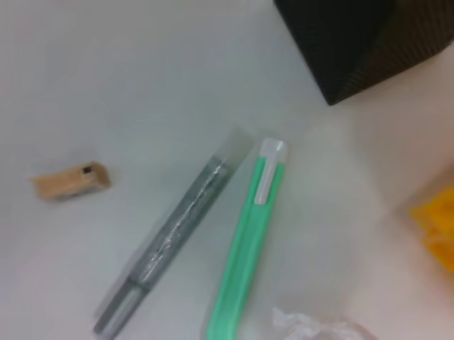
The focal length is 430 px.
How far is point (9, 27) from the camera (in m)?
0.25
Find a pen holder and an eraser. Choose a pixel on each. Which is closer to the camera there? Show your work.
Pen holder: at (355, 36), depth ≈ 17.5 cm
Eraser: at (72, 180), depth ≈ 22.0 cm
Depths: 17.5 < 22.0
Answer: pen holder
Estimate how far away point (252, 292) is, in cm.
22.7
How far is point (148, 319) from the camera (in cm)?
22.6
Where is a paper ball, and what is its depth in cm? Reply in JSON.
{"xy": [319, 328], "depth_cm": 22.2}
